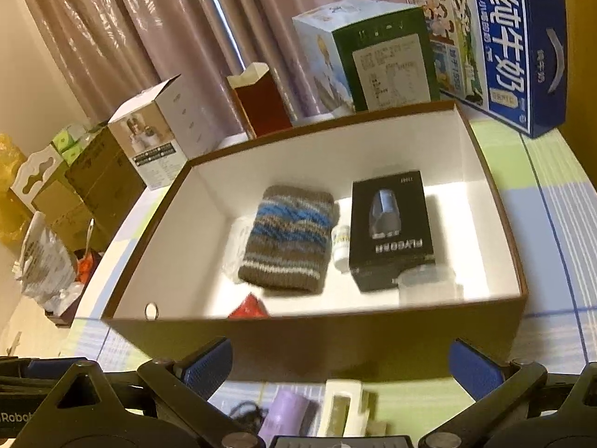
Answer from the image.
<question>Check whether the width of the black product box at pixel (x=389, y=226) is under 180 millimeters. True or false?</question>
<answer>true</answer>
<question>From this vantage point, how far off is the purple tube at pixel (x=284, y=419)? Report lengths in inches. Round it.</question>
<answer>10</answer>
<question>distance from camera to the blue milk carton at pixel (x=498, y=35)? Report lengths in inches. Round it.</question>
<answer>14</answer>
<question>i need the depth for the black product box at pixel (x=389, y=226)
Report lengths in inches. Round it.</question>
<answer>13</answer>
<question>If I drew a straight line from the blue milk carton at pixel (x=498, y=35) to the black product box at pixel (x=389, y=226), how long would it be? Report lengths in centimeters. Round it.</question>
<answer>31</answer>
